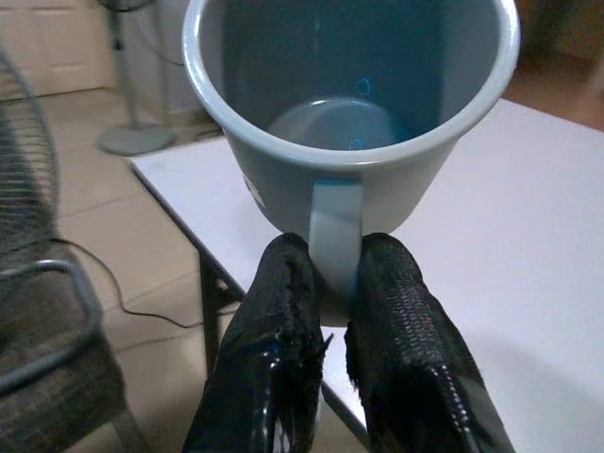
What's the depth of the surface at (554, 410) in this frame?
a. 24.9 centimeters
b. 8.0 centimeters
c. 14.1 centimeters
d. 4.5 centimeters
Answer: a. 24.9 centimeters
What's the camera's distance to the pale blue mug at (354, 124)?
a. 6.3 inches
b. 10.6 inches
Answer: a. 6.3 inches
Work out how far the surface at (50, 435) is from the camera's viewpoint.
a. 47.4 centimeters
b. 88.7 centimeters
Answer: a. 47.4 centimeters
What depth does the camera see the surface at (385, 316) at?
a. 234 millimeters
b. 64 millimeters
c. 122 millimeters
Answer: b. 64 millimeters
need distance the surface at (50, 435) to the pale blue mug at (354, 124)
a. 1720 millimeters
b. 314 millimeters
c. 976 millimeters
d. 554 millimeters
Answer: d. 554 millimeters
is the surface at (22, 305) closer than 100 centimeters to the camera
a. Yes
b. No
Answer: a. Yes
